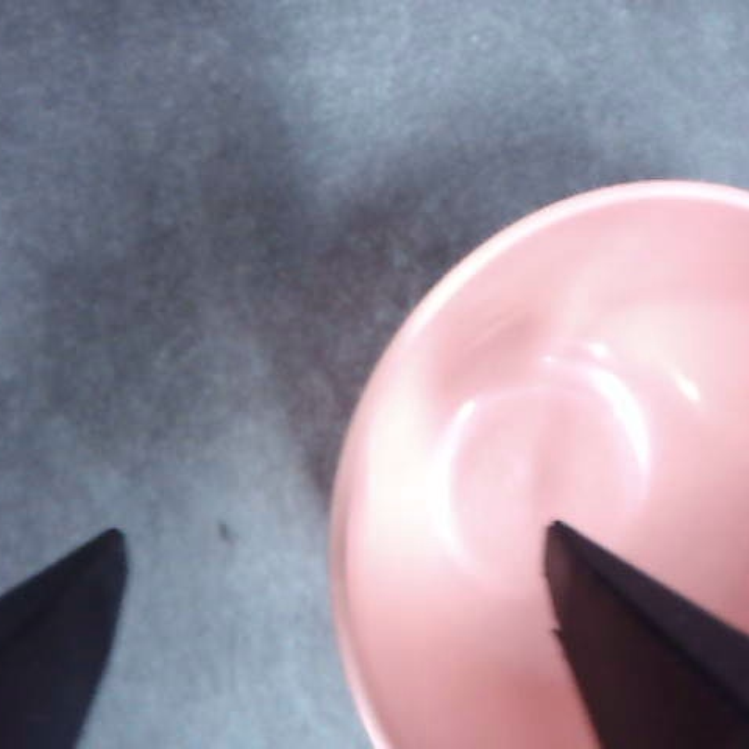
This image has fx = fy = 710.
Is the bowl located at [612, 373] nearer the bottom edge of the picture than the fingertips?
no

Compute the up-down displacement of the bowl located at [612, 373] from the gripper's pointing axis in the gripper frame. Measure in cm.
up: 1.3

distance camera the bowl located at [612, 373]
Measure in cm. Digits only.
16.5

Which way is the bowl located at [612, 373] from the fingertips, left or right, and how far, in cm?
right: 6.3

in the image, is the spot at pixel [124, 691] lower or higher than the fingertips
lower

